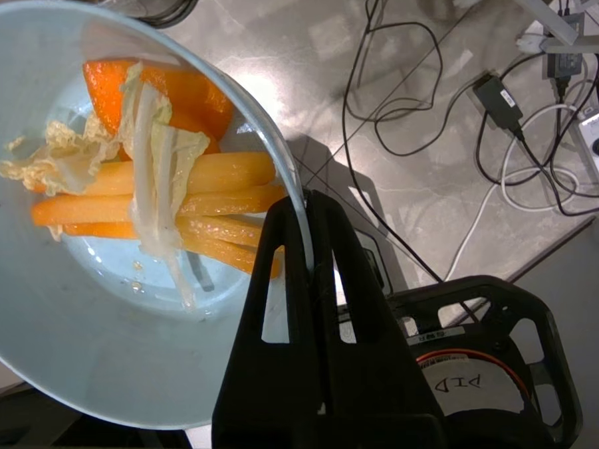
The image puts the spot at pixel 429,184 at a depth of 1027 mm.
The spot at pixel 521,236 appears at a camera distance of 1067 mm.
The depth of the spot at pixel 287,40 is 927 mm.
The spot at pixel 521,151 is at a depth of 989 mm.
